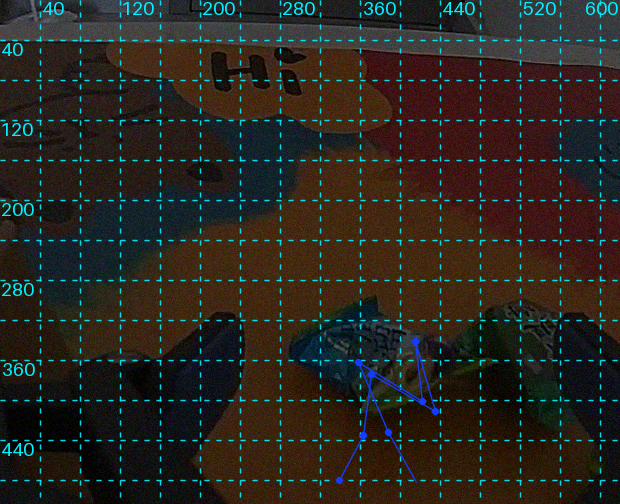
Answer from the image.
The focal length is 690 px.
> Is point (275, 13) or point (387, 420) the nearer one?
point (387, 420)
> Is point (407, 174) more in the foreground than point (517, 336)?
nope
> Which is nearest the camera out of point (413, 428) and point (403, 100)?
point (413, 428)
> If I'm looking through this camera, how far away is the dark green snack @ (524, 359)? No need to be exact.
9 in
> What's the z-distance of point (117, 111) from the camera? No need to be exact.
13 in
